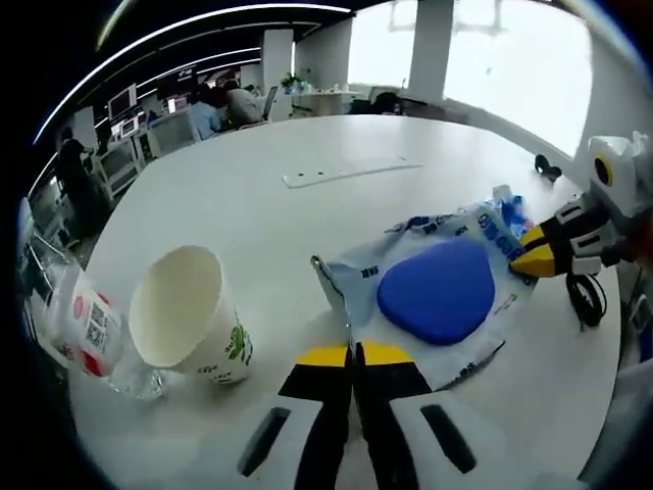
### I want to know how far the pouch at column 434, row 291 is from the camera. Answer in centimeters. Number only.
14.7

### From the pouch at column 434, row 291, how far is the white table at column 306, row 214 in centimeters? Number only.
18.3

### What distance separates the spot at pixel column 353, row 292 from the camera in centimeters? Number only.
13.9

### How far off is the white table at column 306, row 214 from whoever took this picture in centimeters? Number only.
26.8

